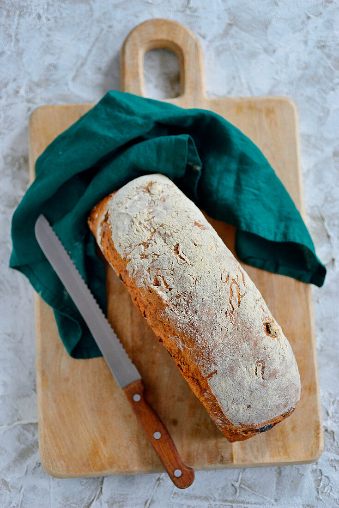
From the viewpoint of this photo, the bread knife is 0.605 meters away.
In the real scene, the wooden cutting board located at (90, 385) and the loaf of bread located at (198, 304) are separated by 0.184 meters, point to point.
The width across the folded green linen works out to 0.288 meters.
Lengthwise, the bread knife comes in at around 0.332 meters.
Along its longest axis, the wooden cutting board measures 0.485 meters.
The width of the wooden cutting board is 0.314 meters.
